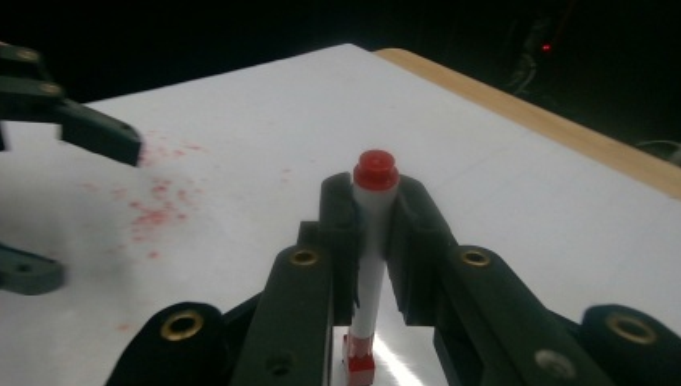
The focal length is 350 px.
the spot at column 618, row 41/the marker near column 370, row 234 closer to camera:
marker near column 370, row 234
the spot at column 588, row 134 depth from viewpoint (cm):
37.8
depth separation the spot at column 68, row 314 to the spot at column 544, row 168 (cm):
12.0
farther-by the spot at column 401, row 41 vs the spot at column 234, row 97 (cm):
91.5
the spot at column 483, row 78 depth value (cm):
149.1
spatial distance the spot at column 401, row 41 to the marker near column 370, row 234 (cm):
132.3
